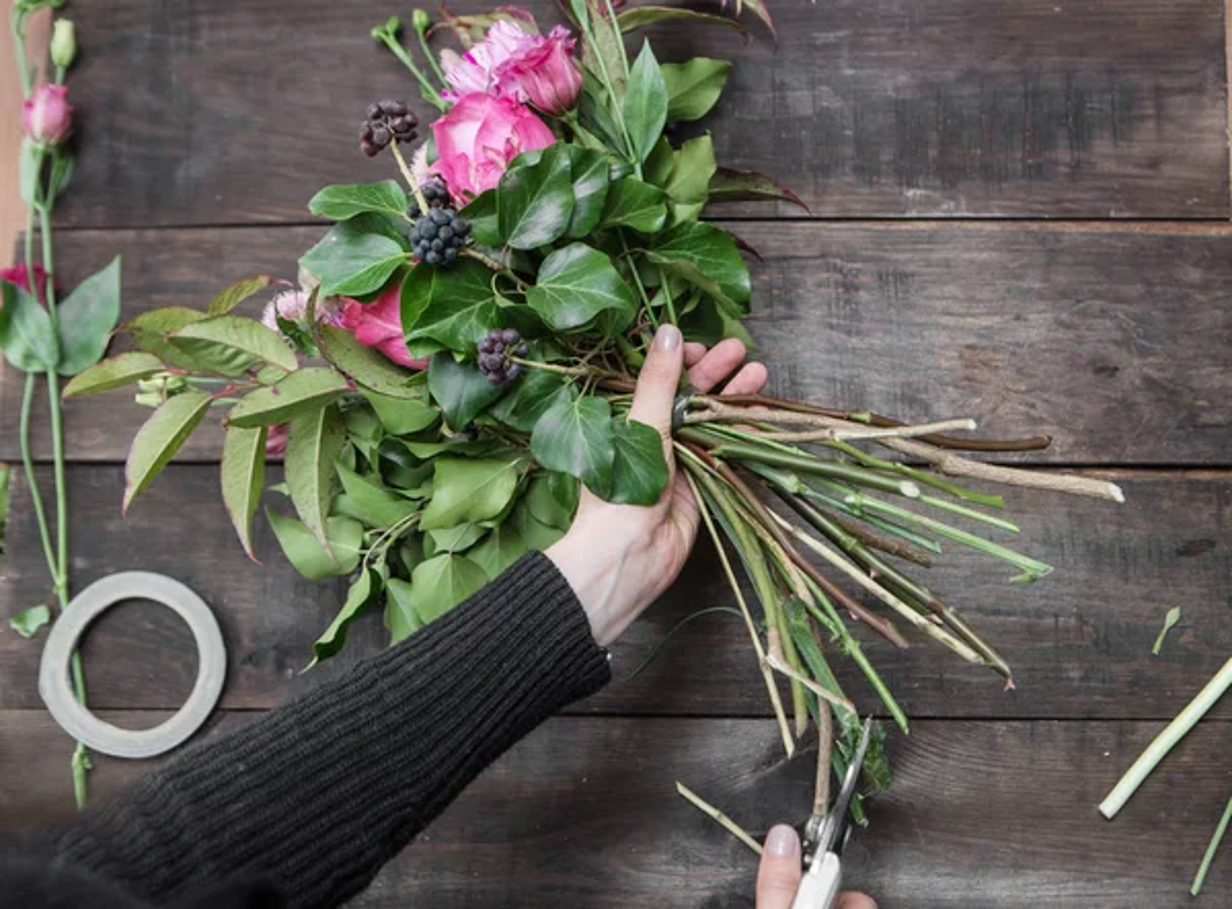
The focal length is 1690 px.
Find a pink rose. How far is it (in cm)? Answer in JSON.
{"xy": [483, 142], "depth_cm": 83.6}
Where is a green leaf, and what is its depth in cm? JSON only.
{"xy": [313, 464], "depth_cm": 87.9}
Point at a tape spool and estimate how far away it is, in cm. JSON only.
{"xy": [79, 626], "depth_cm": 99.8}
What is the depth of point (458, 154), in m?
0.84
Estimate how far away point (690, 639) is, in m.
0.98
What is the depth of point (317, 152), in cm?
101.6
